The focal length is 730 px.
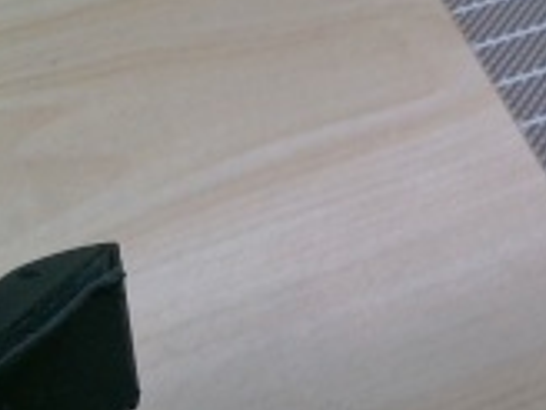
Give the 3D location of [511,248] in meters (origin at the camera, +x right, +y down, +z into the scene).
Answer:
(0.048, 0.009, 0.141)

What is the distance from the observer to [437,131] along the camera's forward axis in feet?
0.52

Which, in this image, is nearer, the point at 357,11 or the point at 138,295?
the point at 138,295

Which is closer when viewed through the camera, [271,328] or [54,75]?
[271,328]

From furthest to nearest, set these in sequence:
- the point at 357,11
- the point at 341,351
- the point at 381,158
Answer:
the point at 357,11 → the point at 381,158 → the point at 341,351

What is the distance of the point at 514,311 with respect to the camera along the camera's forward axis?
0.438 ft

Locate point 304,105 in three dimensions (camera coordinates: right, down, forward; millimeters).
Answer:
(8, -23, 170)

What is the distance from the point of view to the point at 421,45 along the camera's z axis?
0.17m

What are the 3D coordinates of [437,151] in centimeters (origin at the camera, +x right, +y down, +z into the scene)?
(3.7, -1.2, 15.7)

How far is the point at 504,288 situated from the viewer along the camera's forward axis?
13.7cm

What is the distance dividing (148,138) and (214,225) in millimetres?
29

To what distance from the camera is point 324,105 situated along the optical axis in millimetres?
169

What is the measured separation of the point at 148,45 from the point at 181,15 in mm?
12

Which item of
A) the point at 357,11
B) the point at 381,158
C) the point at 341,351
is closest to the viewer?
the point at 341,351

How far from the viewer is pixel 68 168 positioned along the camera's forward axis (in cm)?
17.2

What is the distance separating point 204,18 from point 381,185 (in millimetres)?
68

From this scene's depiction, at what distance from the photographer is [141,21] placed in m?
0.19

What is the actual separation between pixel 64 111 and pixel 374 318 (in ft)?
0.30

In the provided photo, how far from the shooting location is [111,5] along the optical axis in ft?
0.65

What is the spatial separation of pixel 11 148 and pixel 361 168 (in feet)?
0.26

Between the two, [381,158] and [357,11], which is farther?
[357,11]

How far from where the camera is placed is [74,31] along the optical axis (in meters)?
0.20

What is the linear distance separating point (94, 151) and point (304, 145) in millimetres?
47
